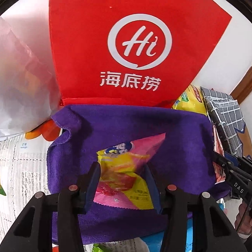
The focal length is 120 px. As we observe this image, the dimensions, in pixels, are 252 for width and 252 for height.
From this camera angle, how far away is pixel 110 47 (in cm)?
12.4

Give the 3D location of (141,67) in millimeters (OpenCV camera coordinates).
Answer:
(23, -83, 156)

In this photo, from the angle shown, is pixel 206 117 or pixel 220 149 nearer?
pixel 220 149

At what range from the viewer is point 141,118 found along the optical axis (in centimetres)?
23.1

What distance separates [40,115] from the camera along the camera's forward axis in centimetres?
17.4

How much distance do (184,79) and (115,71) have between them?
11.8 centimetres

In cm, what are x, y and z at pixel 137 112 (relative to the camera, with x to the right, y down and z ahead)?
(2.2, -2.5, 22.2)

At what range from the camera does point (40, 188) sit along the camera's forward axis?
13.2 cm

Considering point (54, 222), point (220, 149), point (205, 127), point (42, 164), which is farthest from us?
point (205, 127)

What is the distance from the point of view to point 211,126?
250 mm

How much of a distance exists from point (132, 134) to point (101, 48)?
0.505ft

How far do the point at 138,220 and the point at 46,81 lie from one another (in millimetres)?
265

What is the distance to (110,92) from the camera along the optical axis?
0.189 meters

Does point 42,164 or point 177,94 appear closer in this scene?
point 42,164

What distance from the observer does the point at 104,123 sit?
216mm

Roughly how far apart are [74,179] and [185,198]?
0.140 meters

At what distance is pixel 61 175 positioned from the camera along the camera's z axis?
128 mm
